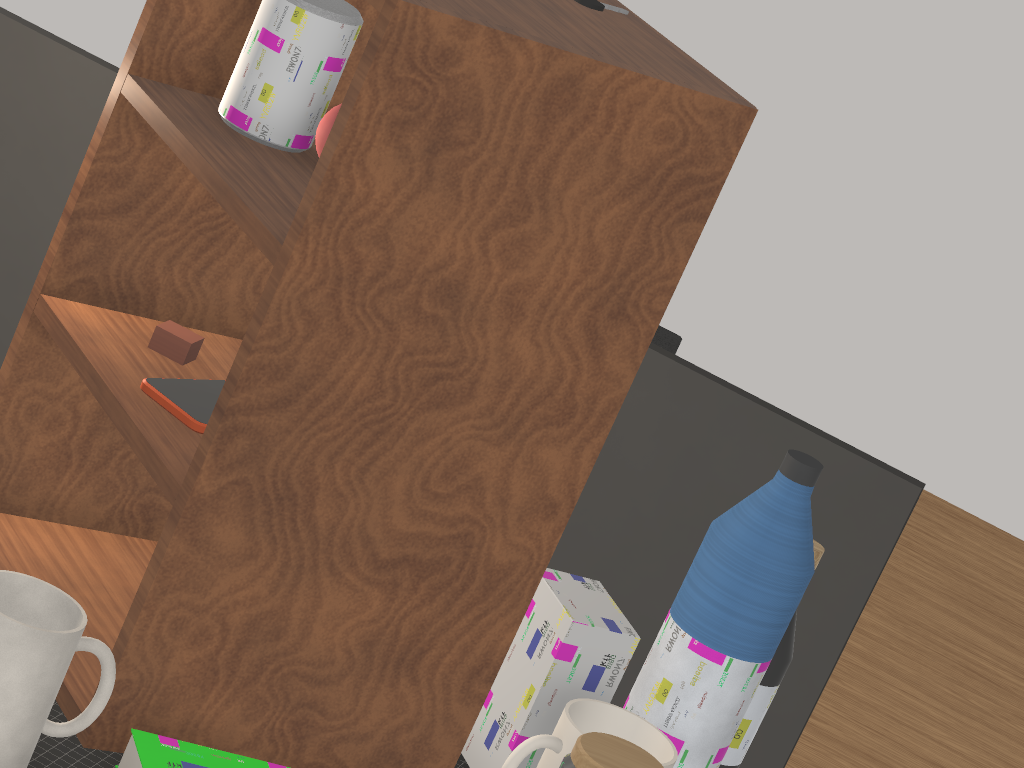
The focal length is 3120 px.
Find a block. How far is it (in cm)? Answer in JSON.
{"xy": [176, 342], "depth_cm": 234.2}
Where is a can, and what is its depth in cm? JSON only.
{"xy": [289, 71], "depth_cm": 226.0}
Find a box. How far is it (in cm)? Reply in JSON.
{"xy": [552, 667], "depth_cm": 232.2}
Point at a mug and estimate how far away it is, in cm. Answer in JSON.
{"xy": [41, 664], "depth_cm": 204.2}
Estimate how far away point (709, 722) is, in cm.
240.9
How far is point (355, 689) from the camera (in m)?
2.243
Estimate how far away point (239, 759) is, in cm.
217.1
